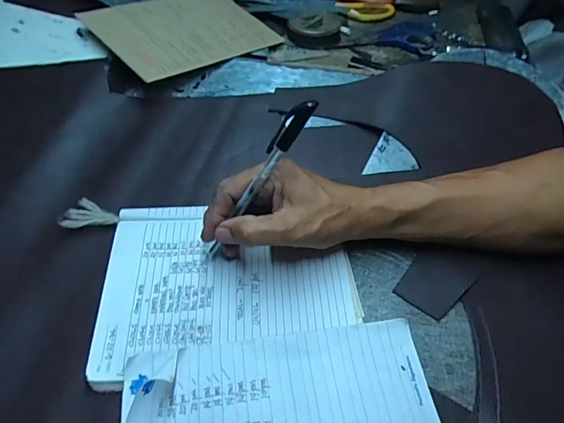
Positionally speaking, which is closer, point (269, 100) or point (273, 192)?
point (273, 192)

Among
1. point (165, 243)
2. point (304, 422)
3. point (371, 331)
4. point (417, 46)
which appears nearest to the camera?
point (304, 422)

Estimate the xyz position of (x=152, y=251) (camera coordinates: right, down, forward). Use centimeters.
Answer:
(-11.0, 3.4, 35.3)

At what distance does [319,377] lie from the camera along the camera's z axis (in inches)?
11.64

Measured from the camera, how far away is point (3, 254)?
0.358 metres

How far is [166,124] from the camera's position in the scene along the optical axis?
478 mm

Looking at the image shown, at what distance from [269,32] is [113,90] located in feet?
0.789

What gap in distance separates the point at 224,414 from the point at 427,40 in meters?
0.573

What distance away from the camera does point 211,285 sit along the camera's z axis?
13.36 inches

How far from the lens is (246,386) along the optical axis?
0.287 m

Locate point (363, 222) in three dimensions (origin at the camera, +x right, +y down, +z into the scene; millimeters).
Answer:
(64, 9, 330)

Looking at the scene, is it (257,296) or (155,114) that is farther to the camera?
(155,114)

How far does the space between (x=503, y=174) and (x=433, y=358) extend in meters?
0.161

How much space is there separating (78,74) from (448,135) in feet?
1.404

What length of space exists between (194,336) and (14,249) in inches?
7.30

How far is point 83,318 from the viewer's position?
0.330m

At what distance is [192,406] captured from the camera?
0.277 metres

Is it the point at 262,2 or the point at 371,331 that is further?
the point at 262,2

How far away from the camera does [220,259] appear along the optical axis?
352 mm

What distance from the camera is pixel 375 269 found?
0.365 m

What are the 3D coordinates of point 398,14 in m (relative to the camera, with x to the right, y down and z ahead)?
(0.185, -0.314, 0.662)

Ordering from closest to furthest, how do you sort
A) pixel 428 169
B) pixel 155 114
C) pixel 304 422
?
pixel 304 422 → pixel 428 169 → pixel 155 114

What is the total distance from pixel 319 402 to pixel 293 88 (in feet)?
1.193
